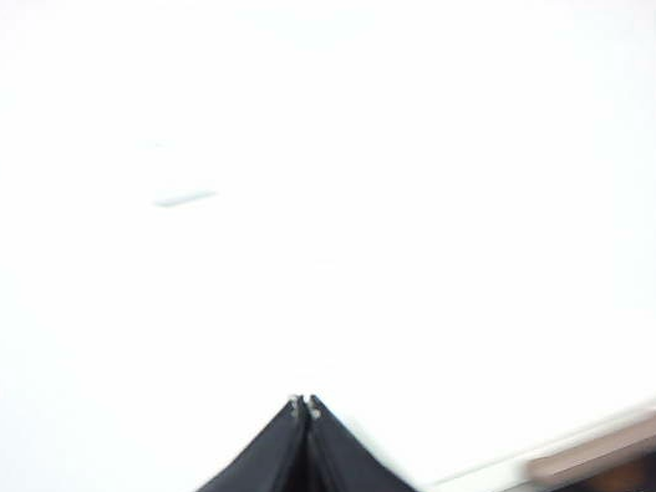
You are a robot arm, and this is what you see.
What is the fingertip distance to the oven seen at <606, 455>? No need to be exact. 16 inches
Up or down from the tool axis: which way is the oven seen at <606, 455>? down
